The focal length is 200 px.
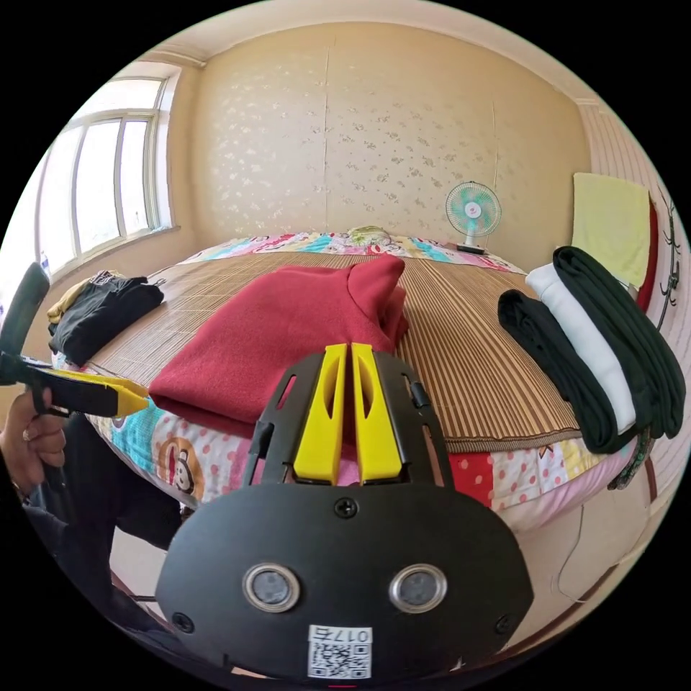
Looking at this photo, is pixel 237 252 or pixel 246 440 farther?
pixel 237 252

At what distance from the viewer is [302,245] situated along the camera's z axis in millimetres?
1124

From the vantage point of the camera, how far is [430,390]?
0.220m

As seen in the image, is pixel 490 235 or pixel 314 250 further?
pixel 490 235

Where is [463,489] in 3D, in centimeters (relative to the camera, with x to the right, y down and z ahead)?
(10.1, 12.0, 13.2)

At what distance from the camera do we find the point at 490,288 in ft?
1.869

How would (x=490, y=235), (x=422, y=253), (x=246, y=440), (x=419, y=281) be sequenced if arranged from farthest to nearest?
(x=490, y=235) > (x=422, y=253) > (x=419, y=281) > (x=246, y=440)

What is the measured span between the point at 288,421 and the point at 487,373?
28.6 cm

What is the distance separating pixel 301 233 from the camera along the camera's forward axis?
1.522 m

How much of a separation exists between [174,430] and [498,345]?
1.617 ft

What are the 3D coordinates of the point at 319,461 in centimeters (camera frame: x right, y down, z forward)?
(-0.9, 3.7, 6.1)

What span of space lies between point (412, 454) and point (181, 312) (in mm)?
555

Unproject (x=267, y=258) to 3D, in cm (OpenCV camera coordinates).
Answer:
(-35.5, -41.4, 80.9)

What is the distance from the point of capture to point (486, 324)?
358mm

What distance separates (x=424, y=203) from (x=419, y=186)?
148 mm

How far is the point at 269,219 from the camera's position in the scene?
1496mm

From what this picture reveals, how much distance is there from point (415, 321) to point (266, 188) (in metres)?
1.850

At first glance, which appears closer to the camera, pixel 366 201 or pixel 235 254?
pixel 235 254

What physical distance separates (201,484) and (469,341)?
1.391ft

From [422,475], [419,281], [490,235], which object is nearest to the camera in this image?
[422,475]

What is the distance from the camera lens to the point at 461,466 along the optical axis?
14.5 centimetres

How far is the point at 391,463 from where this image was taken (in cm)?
6.1

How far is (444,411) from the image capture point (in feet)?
0.636
